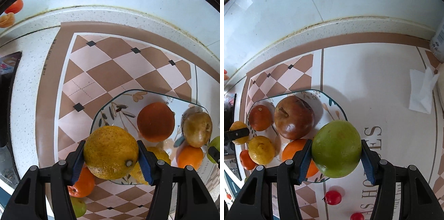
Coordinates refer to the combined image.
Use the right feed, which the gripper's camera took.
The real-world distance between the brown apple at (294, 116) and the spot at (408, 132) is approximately 18.0 centimeters.
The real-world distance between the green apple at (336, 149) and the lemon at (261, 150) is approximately 15.7 centimeters.
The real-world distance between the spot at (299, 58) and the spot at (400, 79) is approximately 22.2 centimeters.
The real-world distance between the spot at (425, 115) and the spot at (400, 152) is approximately 8.2 centimeters.
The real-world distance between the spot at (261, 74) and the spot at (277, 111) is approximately 22.3 centimeters.
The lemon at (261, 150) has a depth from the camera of 14.9 centimeters.
